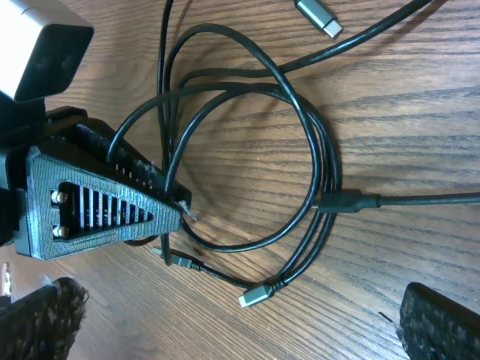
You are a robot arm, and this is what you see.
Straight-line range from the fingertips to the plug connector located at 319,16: 0.154 m.
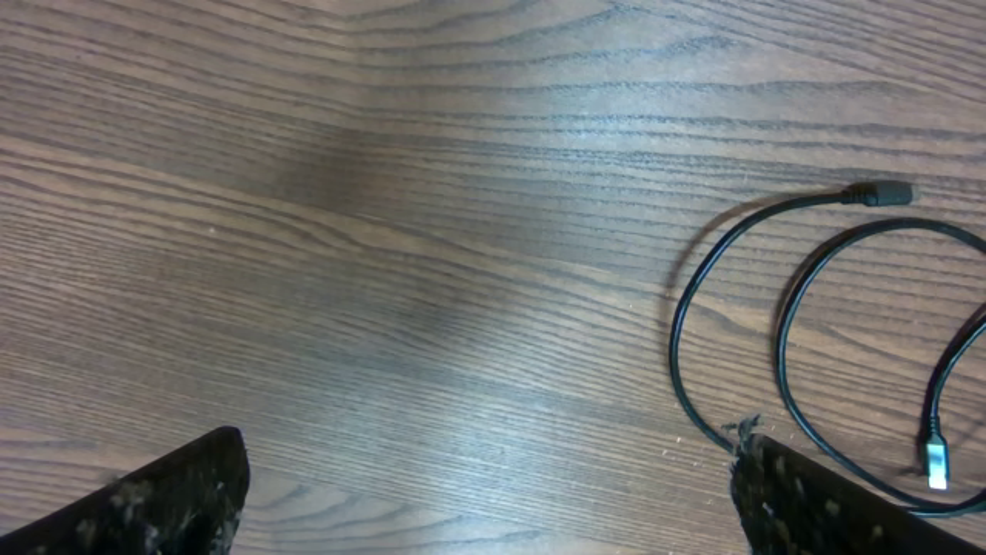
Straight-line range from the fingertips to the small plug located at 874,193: 0.252 m.
